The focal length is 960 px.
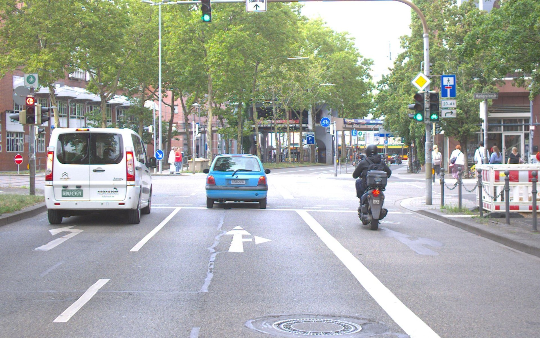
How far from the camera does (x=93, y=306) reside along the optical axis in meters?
9.49

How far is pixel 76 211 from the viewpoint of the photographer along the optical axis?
63.8 feet

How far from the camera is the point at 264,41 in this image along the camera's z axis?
6717cm

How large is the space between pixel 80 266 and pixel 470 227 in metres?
9.34

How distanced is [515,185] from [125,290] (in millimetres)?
11976

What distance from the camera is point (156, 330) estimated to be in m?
8.21

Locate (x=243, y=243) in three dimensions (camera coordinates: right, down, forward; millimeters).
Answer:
(-399, 1257, 15674)

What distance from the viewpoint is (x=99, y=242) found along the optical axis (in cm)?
1562

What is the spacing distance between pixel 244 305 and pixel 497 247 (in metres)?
7.32

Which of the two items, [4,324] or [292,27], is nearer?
[4,324]

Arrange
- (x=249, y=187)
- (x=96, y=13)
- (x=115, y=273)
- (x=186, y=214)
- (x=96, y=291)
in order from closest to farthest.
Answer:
(x=96, y=291) < (x=115, y=273) < (x=186, y=214) < (x=249, y=187) < (x=96, y=13)

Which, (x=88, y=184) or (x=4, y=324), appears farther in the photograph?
(x=88, y=184)

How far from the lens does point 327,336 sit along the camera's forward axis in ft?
26.7

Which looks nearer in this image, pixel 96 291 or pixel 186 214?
pixel 96 291

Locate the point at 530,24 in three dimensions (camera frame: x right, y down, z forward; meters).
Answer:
(6.93, -3.68, 25.43)

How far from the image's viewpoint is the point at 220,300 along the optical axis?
9.90 m

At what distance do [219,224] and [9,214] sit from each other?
4.27 metres

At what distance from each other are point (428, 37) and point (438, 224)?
3873 cm

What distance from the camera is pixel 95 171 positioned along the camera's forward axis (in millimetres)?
18808

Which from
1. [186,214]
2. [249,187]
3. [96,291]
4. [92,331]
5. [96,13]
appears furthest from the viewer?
[96,13]

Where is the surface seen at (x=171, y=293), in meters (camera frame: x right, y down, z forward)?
(-1.04, 1.36, 10.31)

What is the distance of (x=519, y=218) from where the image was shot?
18.4m

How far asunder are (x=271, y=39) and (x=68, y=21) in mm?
16797
